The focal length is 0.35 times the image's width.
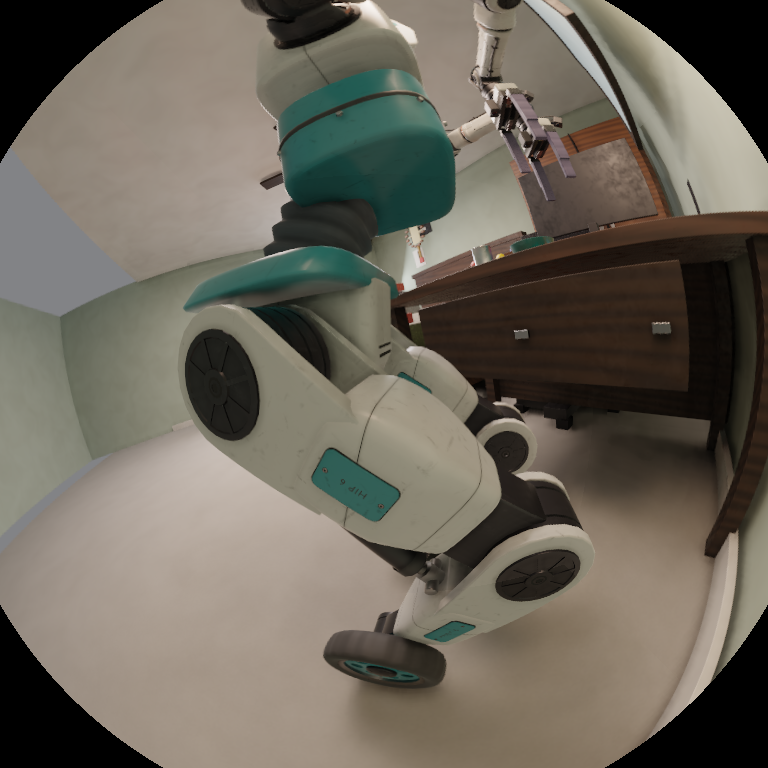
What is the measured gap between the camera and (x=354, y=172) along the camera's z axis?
21.3 cm

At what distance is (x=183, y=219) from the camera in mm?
2112

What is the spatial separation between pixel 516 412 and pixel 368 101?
1.724 feet

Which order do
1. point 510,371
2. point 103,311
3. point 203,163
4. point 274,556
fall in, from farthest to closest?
point 103,311 → point 203,163 → point 274,556 → point 510,371

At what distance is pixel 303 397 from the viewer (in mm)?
177

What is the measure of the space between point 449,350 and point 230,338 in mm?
737

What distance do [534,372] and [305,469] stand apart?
1.950ft

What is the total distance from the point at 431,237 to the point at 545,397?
11.039 ft

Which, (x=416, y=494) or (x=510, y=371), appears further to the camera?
(x=510, y=371)

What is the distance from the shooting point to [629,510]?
0.48 meters

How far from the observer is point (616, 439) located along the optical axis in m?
0.83

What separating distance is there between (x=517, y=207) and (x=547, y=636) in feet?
11.35

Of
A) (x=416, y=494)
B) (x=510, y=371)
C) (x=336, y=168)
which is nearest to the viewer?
(x=416, y=494)

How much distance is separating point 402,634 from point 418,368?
409mm

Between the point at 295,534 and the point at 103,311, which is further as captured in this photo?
the point at 103,311

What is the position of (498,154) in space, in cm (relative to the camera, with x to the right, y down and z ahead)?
(137.3, -275.2, 215.1)

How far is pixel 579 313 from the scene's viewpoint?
0.44 metres

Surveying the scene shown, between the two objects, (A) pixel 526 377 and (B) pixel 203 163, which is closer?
(A) pixel 526 377

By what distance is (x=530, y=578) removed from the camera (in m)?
0.17

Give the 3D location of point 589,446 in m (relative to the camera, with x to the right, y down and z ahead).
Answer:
(0.866, 0.263, 0.871)

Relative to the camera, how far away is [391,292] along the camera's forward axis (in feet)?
1.27

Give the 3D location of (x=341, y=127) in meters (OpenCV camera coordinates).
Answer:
(-0.039, -0.236, 0.162)

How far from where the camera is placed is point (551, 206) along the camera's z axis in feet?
2.78
